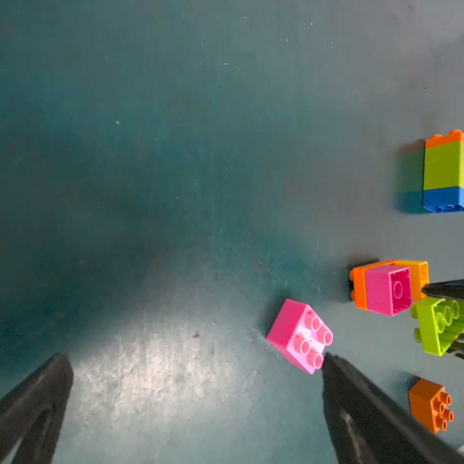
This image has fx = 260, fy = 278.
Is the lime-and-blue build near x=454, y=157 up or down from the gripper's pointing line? Move the gripper up.
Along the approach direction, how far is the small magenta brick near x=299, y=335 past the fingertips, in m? About 0.055 m.
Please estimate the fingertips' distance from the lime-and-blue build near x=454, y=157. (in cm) I'd put it at 34.3 cm.
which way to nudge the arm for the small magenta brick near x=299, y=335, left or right Looks like right.
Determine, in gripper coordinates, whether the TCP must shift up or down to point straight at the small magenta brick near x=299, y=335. Shift down.
